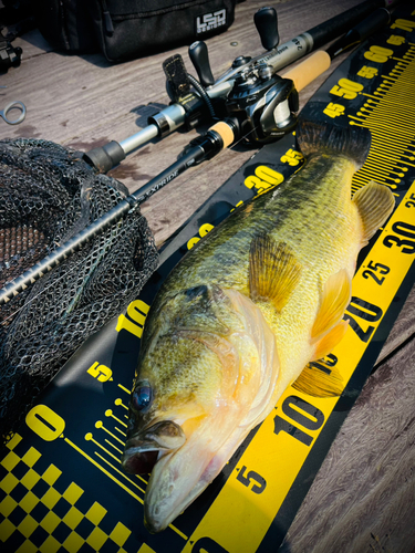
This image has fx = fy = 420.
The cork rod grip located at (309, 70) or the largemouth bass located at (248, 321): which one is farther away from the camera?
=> It's the cork rod grip.
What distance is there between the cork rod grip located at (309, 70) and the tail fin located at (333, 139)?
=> It's about 159mm.
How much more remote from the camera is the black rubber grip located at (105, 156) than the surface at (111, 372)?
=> That's about 103mm.
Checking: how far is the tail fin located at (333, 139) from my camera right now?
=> Its depth is about 492mm.
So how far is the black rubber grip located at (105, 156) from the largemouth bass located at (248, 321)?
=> Somewhere around 278mm.
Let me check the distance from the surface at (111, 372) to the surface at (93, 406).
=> ~33mm
